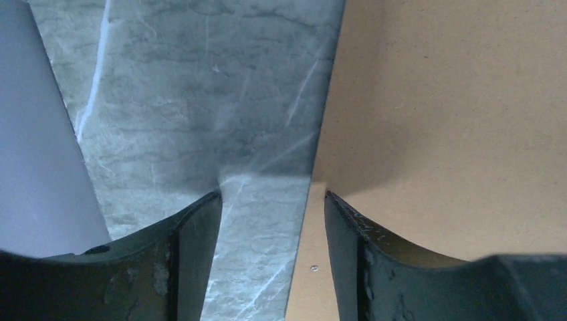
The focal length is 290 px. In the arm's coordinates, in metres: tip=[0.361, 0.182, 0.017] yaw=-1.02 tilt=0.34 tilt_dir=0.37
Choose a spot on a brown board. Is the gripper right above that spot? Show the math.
Brown board: at (442, 152)
Where the gripper would land: (270, 192)
Offset right in the image ≈ 0.087 m
Offset up in the image ≈ 0.023 m
Image right, in the arm's axes = (cos(yaw), sin(yaw)) = (cos(-1.02), sin(-1.02)) = (0.523, -0.852)
Image up, in the arm's axes = (-sin(yaw), cos(yaw)) = (0.852, 0.523)
Move = offset right × image right + offset up × image up = 0.087 × (0.523, -0.852) + 0.023 × (0.852, 0.523) = (0.065, -0.062) m
New position = tip + move = (0.361, 0.182) + (0.065, -0.062) = (0.426, 0.120) m
Length of the move = √(0.065² + (-0.062)²) = 0.090 m
Lined up (within 0.02 m)? 0.090 ≥ 0.02, so no
